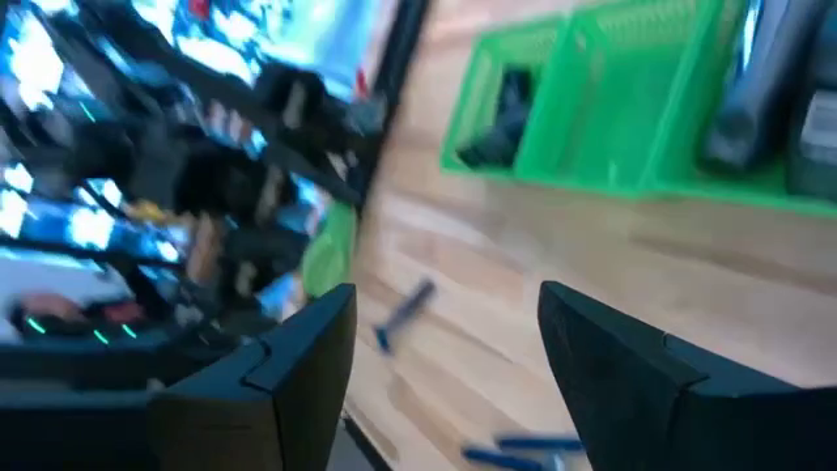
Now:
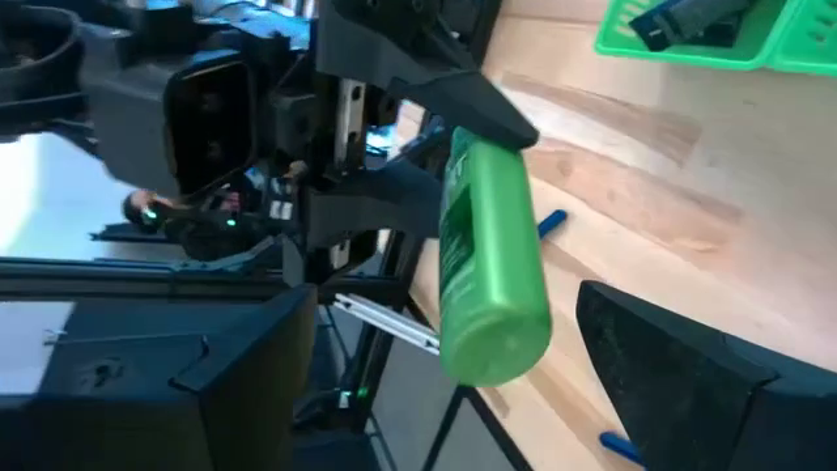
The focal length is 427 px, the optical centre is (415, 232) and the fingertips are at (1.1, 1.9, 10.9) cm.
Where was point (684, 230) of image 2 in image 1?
[500, 285]
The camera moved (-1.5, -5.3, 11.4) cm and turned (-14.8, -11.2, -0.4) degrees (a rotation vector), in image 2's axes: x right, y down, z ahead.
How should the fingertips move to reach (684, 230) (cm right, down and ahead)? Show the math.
In image 1: (500, 285)
Lens distortion: small
Corrected for the turn = (500, 285) rotated by (14.8, 11.2, 0.4) degrees = (592, 175)
Disparity in x = 592 − 684 = -92 px
Pixels from centre = 592 − 415 = 177 px
Depth = (focal length × move right − pixels from centre × move ahead) ÷ disparity = (427 × (-1.5) − 177 × 11.4) ÷ (-92) = (-640.5 − 2017.8) ÷ (-92) = -2658.3 ÷ (-92) = 28.9 cm
Right of the camera ≈ 18.4 cm
Down from the camera ≈ -0.1 cm
Offset = (right, down, depth) − fingertips = (18.4, -0.1, 28.9) − (1.1, 1.9, 10.9) = (17.3, -2.0, 18.0) cm
If I closed now, would that point be between the fingertips? no
